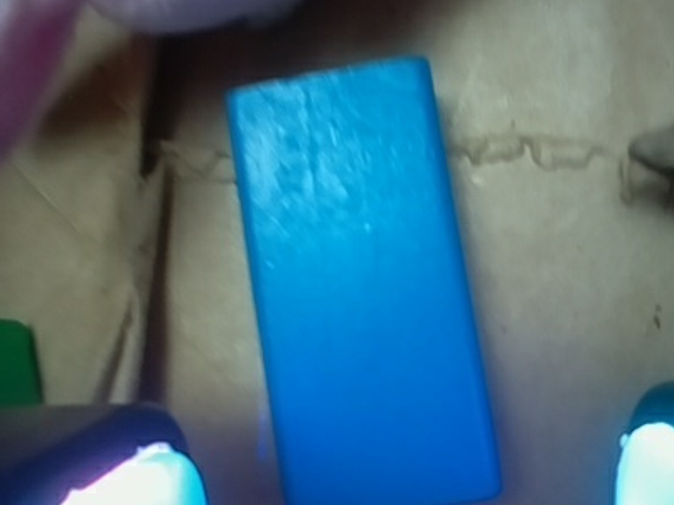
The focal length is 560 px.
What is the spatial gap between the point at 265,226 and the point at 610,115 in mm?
55

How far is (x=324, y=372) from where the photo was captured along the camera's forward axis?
0.074 m

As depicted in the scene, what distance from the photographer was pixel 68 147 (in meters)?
0.102

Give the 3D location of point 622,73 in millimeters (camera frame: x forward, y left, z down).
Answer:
(82, -44, -28)

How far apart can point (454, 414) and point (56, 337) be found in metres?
0.070

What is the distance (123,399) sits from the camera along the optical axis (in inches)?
3.45

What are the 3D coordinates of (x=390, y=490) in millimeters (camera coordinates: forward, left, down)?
(72, -7, 31)

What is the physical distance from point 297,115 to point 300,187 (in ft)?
0.034

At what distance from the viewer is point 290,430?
0.075m

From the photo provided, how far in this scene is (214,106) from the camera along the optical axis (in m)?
0.097

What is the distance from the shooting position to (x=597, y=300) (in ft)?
0.268

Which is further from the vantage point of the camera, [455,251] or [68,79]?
[68,79]

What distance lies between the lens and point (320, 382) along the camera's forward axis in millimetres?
74

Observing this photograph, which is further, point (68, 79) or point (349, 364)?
point (68, 79)

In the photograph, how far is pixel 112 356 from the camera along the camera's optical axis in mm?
90

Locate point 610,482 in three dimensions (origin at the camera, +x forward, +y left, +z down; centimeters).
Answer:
(8.0, -4.1, 3.5)

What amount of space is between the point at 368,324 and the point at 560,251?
0.033 meters

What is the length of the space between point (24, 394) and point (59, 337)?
0.036ft

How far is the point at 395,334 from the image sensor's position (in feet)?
0.241
